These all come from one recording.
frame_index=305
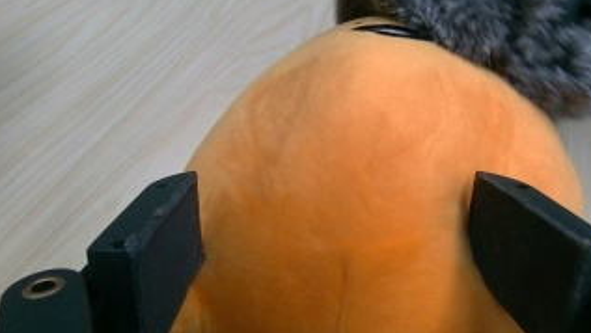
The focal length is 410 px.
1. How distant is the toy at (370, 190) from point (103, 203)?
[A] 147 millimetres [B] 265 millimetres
[A] 147 millimetres
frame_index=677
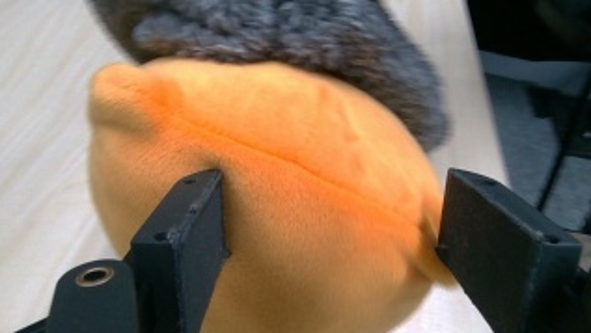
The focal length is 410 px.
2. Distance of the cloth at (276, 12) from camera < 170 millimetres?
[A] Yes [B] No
[A] Yes
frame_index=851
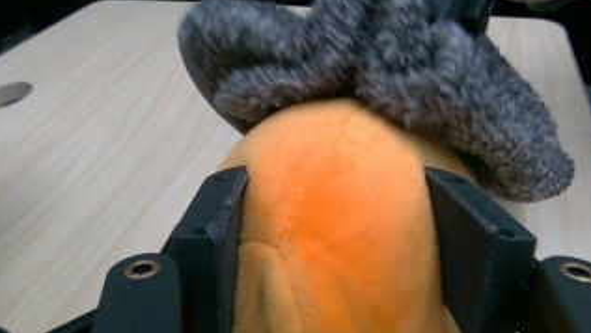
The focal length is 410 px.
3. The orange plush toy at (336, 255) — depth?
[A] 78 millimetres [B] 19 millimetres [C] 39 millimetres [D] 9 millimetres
[A] 78 millimetres
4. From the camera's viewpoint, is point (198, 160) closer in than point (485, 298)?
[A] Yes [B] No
[B] No
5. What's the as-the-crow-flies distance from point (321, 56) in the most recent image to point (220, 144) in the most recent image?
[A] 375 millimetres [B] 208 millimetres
[B] 208 millimetres
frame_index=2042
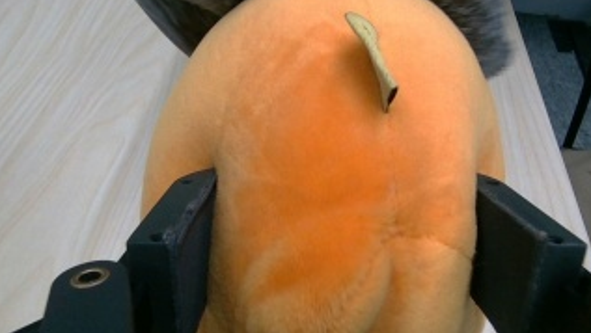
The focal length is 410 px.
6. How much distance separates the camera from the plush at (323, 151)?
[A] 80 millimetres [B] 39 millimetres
[A] 80 millimetres
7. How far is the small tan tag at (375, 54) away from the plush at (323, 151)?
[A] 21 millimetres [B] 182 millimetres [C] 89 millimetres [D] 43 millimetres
[A] 21 millimetres
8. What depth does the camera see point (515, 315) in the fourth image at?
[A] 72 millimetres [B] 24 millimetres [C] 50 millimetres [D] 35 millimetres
[A] 72 millimetres
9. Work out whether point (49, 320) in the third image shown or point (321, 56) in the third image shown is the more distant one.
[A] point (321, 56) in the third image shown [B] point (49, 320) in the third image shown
[B] point (49, 320) in the third image shown
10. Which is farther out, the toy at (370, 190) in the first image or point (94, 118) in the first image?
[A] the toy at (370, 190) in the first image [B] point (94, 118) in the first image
[B] point (94, 118) in the first image
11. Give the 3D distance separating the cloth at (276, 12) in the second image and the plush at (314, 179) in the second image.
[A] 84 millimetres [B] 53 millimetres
[B] 53 millimetres
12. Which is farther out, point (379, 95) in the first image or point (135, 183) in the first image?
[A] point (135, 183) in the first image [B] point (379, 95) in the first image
[A] point (135, 183) in the first image
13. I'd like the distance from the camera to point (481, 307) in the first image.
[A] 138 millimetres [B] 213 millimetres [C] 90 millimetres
[C] 90 millimetres
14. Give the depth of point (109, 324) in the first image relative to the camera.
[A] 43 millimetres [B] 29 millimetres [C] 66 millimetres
[C] 66 millimetres
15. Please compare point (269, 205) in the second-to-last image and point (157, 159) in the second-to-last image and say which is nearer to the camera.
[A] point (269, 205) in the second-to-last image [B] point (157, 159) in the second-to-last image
[A] point (269, 205) in the second-to-last image
